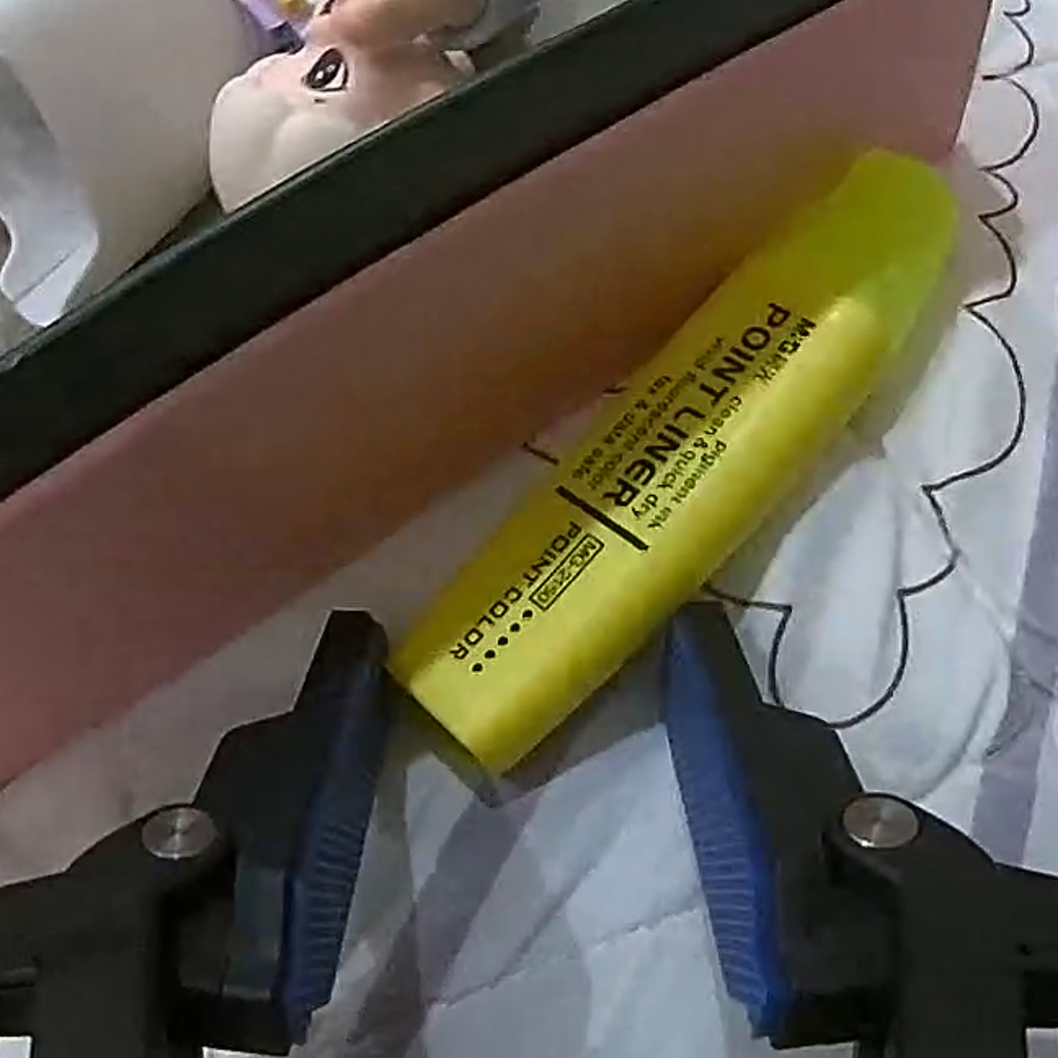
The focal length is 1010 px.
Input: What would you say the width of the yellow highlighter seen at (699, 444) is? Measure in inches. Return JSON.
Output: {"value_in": 0.9}
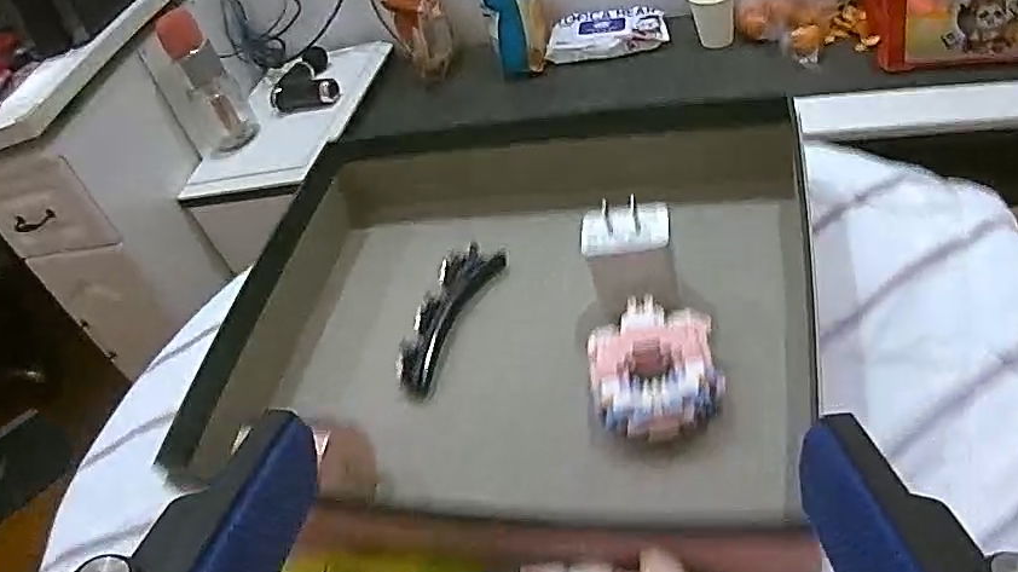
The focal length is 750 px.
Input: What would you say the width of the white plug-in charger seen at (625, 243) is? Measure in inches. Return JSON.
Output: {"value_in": 1.5}
